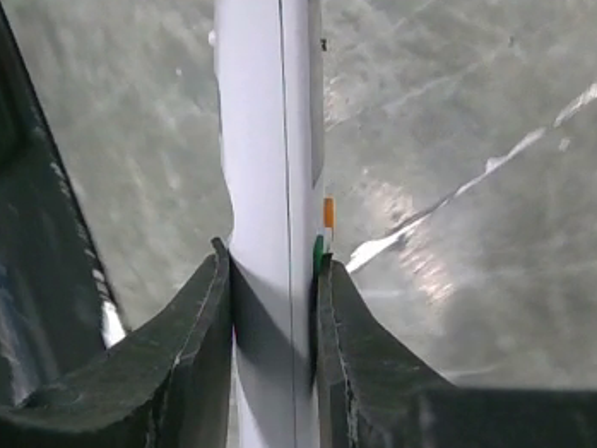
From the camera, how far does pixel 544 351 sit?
0.706ft

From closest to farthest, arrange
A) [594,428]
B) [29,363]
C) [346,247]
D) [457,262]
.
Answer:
1. [594,428]
2. [457,262]
3. [346,247]
4. [29,363]

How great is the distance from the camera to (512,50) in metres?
0.23

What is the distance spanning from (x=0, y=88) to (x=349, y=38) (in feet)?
0.67

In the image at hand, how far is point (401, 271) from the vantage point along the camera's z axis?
0.796 feet

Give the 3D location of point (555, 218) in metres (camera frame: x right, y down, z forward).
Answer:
(0.083, -0.002, 0.218)

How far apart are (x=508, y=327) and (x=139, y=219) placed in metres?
0.17

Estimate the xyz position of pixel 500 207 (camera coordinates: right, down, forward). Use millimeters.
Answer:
(68, -6, 227)

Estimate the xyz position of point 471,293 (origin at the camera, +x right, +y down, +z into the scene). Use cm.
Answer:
(5.9, 2.3, 22.9)

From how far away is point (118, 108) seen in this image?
324 mm

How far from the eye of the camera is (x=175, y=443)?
0.07m

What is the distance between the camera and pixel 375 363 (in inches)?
3.48

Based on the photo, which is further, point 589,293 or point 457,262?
point 457,262

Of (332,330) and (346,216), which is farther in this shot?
(346,216)

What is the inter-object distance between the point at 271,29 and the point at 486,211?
0.444 ft

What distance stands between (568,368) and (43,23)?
0.31 meters

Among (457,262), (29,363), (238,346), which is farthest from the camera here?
(29,363)

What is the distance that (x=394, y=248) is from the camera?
0.24 m

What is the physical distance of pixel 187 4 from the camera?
30.9cm

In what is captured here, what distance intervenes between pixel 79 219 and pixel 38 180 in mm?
37

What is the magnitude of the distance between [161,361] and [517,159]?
0.17m

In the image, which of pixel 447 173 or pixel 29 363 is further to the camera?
pixel 29 363

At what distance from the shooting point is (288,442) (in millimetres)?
144
